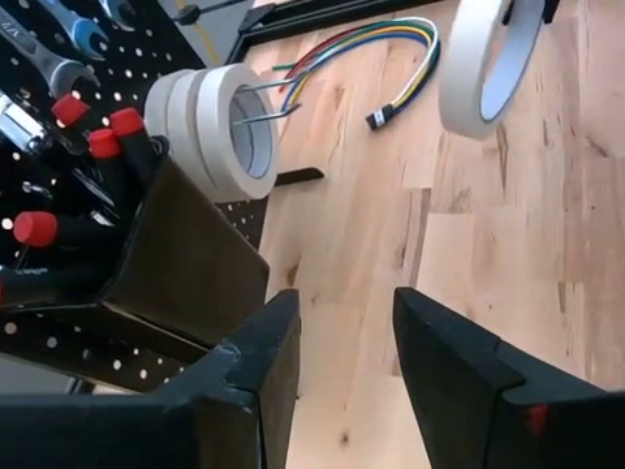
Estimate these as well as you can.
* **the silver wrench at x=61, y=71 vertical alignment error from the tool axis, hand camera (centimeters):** up: 6.4
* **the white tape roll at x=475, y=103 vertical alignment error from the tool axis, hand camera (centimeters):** up: 4.7
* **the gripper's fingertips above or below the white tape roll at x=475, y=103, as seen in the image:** below
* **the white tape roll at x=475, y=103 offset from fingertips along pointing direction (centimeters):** 12.3
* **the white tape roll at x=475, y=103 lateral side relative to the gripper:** right
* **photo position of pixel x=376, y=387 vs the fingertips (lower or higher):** lower
